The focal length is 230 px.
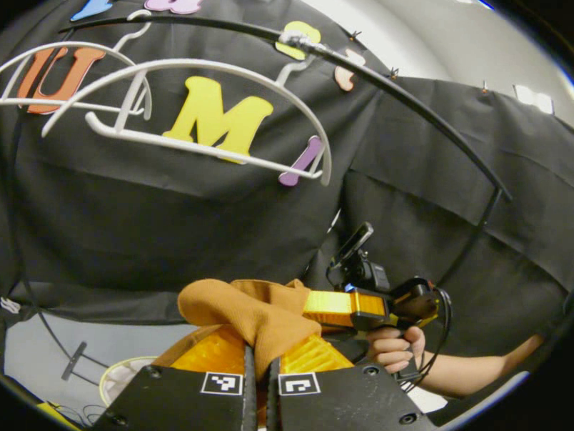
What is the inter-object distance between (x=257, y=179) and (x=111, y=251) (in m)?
0.66

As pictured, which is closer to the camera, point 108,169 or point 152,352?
point 108,169

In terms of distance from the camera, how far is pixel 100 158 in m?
0.50

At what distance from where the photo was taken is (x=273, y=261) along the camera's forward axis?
1070 mm

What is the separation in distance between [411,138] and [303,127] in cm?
47.4

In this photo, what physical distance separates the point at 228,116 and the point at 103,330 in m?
1.17

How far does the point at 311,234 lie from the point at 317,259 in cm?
18.2

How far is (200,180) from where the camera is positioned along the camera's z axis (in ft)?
2.41

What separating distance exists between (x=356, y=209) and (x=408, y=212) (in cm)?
26.5

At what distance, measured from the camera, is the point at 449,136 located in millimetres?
220

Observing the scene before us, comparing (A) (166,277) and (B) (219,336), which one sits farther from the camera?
(A) (166,277)

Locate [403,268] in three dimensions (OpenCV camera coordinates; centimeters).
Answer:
(46.2, 23.4, 80.0)

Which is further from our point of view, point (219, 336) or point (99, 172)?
point (99, 172)

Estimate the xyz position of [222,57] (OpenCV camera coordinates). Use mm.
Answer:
(-190, -578, 548)

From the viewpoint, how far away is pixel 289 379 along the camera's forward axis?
0.06 m

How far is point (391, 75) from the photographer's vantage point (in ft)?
2.90

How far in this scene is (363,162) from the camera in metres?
1.01

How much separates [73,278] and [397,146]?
5.070 ft

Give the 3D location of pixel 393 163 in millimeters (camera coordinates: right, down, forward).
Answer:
(463, -251, 892)

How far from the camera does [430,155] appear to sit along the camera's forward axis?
0.74 metres

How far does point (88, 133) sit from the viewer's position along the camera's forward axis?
1.444ft

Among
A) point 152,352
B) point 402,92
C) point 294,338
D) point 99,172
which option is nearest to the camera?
point 294,338

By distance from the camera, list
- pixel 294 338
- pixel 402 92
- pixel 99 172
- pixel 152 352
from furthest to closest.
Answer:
pixel 152 352
pixel 99 172
pixel 402 92
pixel 294 338
